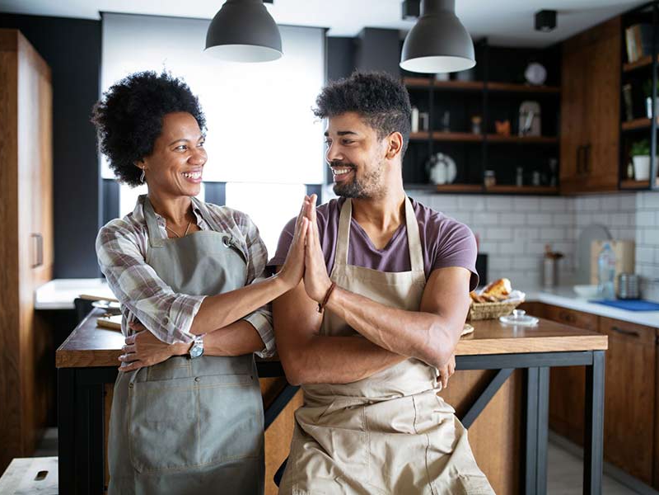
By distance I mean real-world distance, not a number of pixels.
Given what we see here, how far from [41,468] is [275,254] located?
5.07ft

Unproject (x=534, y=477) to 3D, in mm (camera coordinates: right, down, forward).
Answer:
(799, 895, 2603)

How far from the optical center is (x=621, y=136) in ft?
14.7

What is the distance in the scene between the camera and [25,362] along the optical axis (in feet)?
13.0

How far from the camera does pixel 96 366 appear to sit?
2.01 metres

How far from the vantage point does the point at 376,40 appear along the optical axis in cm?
491

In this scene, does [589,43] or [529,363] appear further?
[589,43]

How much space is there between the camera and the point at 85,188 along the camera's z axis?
16.0 ft

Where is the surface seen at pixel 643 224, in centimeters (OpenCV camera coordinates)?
(211, -15, 448)

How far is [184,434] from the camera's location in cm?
176

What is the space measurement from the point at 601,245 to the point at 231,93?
2.96 m

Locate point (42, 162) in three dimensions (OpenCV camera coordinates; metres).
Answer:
(-1.92, -0.56, 4.48)

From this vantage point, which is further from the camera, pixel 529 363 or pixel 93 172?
pixel 93 172

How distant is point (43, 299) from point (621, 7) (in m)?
4.20

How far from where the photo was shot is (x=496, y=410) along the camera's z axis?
2.60 metres

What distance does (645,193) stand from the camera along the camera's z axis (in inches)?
177

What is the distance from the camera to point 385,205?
6.64 ft

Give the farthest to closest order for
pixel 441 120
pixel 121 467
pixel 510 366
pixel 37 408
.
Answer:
pixel 441 120
pixel 37 408
pixel 510 366
pixel 121 467

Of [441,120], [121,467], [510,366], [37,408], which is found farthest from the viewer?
[441,120]

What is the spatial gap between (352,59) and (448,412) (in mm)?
3781

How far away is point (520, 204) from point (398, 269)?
146 inches

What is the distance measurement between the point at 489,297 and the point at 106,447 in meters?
1.55
